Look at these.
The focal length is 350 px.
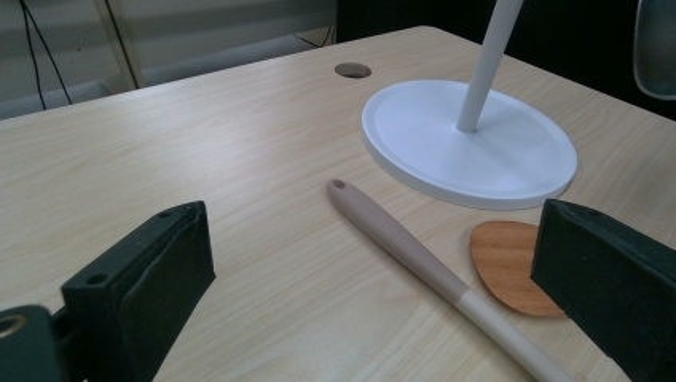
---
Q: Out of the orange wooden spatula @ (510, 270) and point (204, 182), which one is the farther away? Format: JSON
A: {"answer": "point (204, 182)"}
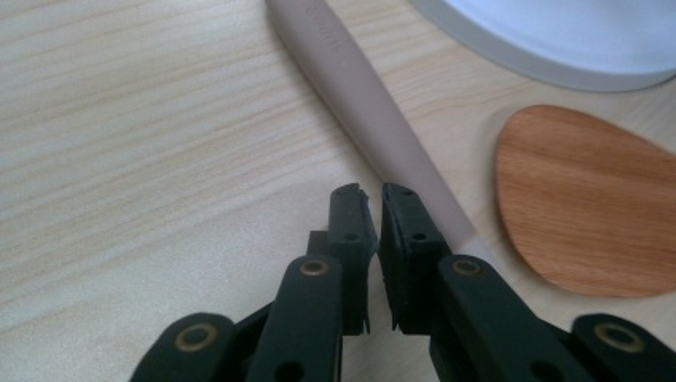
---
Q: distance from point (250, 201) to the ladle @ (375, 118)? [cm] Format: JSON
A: {"answer_cm": 5.0}
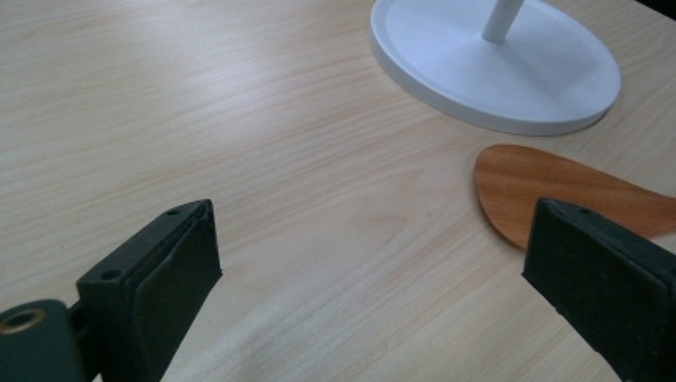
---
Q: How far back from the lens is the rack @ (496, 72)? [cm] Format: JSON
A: {"answer_cm": 26.0}
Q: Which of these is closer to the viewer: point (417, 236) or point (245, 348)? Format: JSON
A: {"answer": "point (245, 348)"}
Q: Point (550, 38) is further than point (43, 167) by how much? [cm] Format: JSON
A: {"answer_cm": 11.5}
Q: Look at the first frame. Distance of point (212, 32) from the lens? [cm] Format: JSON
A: {"answer_cm": 137.4}
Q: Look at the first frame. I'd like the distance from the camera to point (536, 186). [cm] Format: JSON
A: {"answer_cm": 28.6}
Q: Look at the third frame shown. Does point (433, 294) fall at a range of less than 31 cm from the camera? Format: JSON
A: {"answer": true}
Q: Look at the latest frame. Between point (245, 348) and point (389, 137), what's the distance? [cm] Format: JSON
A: {"answer_cm": 14.5}
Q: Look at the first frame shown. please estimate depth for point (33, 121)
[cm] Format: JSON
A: {"answer_cm": 32.3}
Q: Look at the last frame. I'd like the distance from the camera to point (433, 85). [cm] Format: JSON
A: {"answer_cm": 24.0}
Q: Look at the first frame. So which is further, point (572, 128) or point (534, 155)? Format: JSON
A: {"answer": "point (572, 128)"}
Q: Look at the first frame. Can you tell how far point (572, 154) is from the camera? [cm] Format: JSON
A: {"answer_cm": 32.4}
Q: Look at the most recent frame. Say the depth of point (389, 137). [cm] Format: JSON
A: {"answer_cm": 22.2}
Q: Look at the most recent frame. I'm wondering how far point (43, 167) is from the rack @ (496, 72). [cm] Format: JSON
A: {"answer_cm": 29.6}
